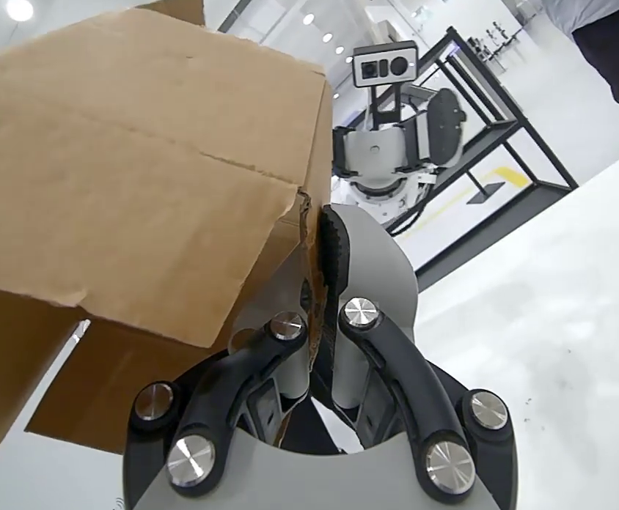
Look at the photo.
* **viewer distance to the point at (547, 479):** 27 cm.
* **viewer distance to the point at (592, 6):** 88 cm.
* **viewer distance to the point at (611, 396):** 27 cm.
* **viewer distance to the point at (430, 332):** 59 cm.
